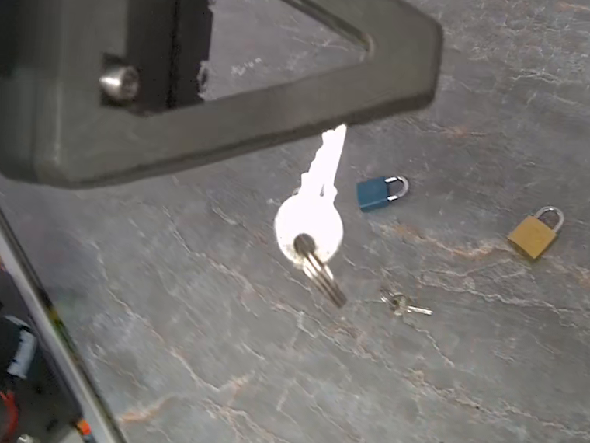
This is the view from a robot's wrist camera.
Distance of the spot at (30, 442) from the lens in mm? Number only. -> 420
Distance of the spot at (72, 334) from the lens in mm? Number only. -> 481
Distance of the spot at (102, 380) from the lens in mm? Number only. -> 443
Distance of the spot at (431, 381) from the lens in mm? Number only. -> 335
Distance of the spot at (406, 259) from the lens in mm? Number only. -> 388
